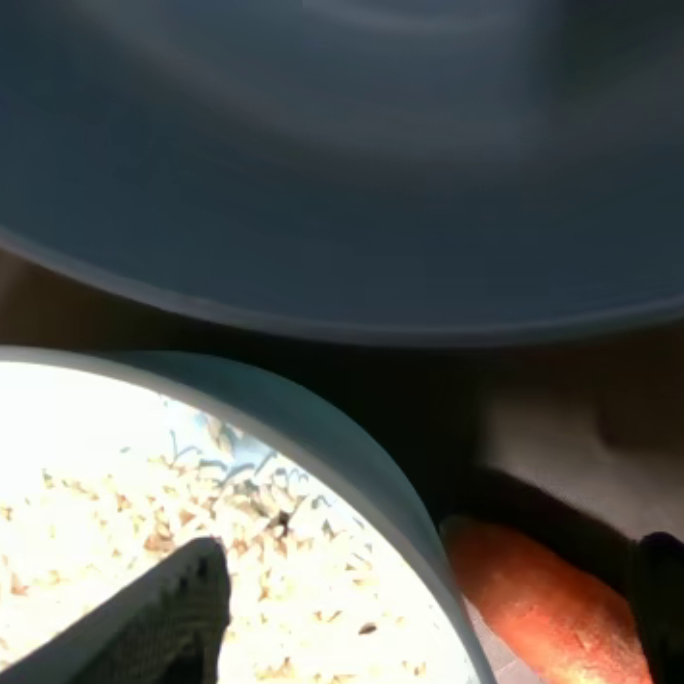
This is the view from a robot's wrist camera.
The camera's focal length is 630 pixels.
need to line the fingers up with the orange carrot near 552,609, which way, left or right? right
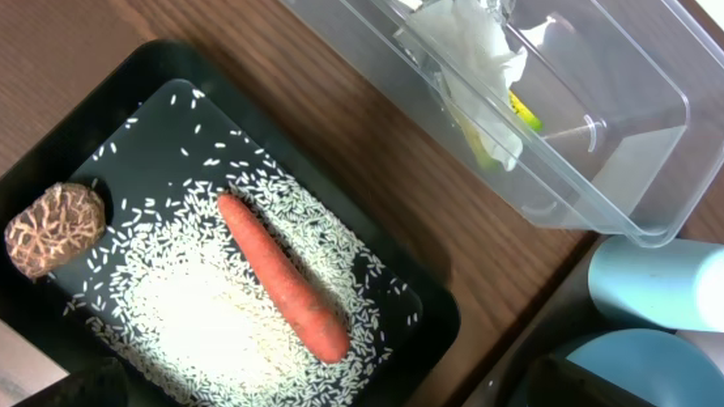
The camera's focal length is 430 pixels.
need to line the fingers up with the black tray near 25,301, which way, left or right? left
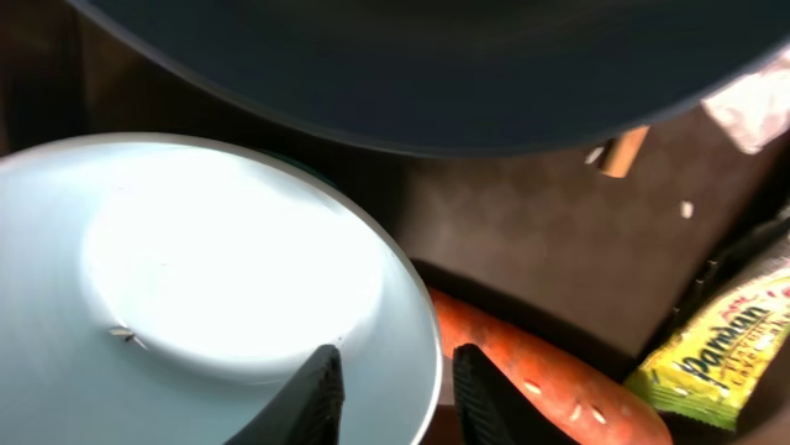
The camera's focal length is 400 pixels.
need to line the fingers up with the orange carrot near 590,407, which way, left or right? right
